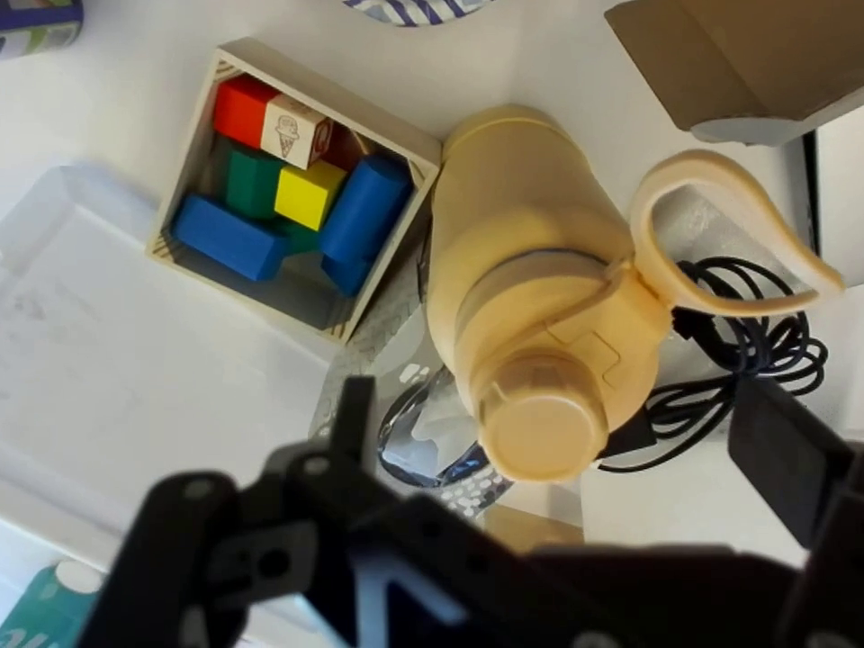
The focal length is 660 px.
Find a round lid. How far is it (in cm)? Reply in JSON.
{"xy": [544, 430], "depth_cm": 20.8}
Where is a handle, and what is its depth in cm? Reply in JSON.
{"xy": [705, 172], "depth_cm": 17.3}
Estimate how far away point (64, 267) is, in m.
0.430
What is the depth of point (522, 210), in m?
0.255
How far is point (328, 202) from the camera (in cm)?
39.9
